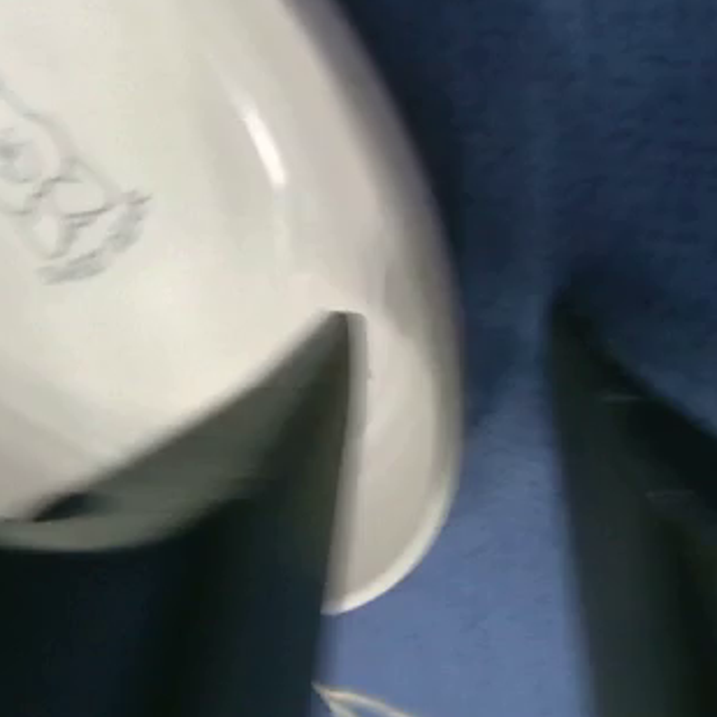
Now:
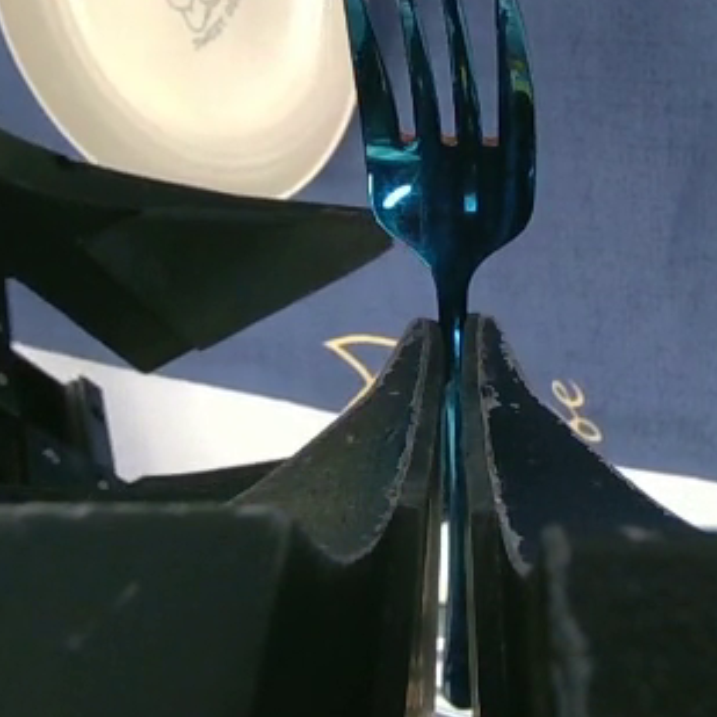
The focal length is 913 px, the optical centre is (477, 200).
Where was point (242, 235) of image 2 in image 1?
moved
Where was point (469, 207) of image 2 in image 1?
moved
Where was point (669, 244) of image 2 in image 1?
out of view
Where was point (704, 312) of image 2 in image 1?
out of view
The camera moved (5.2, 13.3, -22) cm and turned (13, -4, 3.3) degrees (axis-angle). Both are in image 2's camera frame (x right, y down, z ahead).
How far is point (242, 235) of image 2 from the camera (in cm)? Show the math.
Same point in image 1: it moved, so can't triangulate
Depth ≈ 22.2 cm
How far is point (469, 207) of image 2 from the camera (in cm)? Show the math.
Same point in image 1: it moved, so can't triangulate
Depth ≈ 13.7 cm
